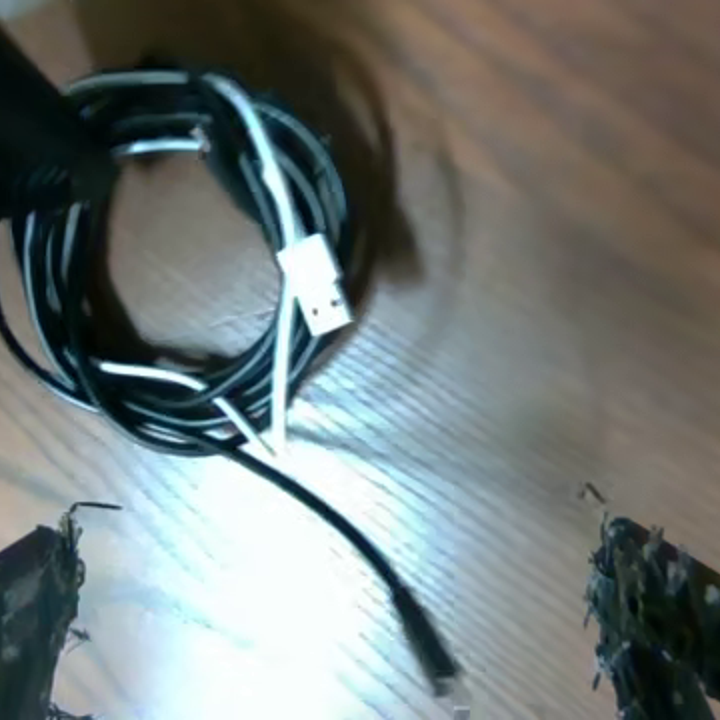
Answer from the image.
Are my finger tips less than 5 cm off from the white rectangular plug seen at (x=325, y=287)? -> No.
